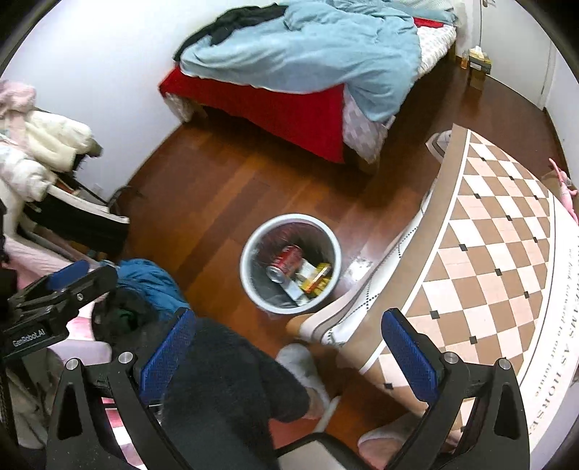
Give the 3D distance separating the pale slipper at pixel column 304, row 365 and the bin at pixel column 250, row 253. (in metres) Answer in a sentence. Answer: Going straight from the pale slipper at pixel column 304, row 365 to the bin at pixel column 250, row 253 covers 0.37 metres.
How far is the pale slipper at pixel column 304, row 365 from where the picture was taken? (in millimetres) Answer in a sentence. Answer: The camera is separated from the pale slipper at pixel column 304, row 365 by 597 millimetres.
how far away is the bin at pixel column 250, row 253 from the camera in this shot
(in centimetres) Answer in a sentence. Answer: The bin at pixel column 250, row 253 has a depth from the camera of 57 centimetres.
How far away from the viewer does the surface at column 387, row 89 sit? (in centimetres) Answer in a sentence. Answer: Measured from the camera, the surface at column 387, row 89 is 42 centimetres away.
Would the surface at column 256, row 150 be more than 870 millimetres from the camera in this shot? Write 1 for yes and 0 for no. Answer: 1
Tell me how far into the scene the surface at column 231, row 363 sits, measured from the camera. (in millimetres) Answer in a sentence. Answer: Relative to the camera, the surface at column 231, row 363 sits at a depth of 310 millimetres.
